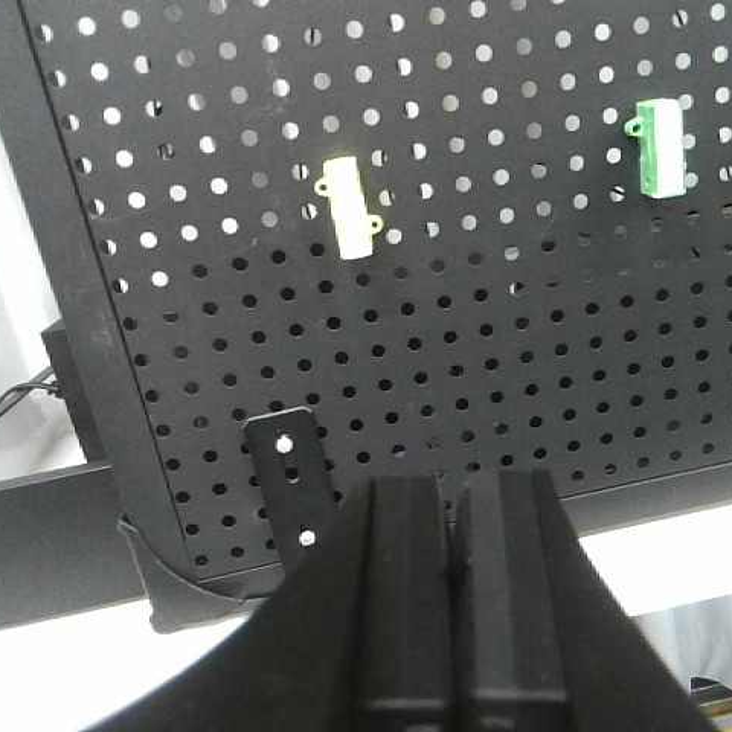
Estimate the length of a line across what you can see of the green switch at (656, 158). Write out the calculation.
True span ~ 3.9 cm
Edges: (652, 100), (659, 199)
Span in the image = sqrt((659 - 652)**2 + (199 - 100)**2) = 99 px
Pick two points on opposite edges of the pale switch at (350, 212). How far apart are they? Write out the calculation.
True span ~ 4.0 cm
Edges: (331, 160), (367, 255)
Span in the image = sqrt((367 - 331)**2 + (255 - 160)**2) = 102 px
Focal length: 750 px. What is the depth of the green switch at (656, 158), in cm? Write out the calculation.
Depth = focal length * true span / span in the image = 750 * 3.9 / 99 = 29.5 cm
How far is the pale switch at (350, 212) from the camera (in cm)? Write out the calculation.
Depth = focal length * true span / span in the image = 750 * 4.0 / 102 = 29.4 cm
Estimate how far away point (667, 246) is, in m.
0.333
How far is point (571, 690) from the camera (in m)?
0.067
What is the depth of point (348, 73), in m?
0.301
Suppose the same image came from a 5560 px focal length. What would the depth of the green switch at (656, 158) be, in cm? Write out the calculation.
Depth = focal length * true span / span in the image = 5560 * 3.9 / 99 = 219.0 cm
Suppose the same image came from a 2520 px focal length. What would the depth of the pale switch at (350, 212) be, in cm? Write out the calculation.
Depth = focal length * true span / span in the image = 2520 * 4.0 / 102 = 98.8 cm
